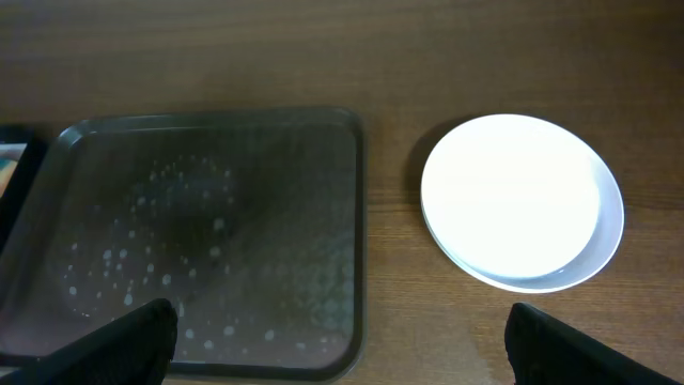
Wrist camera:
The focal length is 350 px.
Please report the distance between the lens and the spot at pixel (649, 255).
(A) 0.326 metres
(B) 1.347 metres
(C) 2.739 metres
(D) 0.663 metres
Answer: A
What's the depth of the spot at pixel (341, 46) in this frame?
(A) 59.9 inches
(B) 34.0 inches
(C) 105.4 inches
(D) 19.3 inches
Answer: D
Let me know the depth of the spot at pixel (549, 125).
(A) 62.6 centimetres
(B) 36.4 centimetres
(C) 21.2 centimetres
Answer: B
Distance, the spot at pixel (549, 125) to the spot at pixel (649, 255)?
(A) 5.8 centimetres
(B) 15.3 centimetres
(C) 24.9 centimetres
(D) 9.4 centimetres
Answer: B
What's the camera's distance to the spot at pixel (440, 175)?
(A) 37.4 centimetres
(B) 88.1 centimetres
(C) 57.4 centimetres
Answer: A
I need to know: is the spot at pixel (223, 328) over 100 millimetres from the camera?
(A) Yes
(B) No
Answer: A
